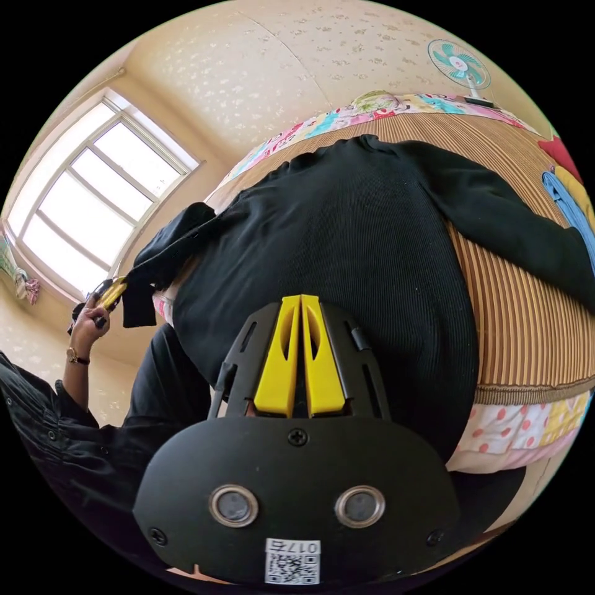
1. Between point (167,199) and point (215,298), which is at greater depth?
Point (167,199).
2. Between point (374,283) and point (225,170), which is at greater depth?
Point (225,170).
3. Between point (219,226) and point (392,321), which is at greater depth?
Point (219,226).
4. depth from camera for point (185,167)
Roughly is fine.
~131 cm.
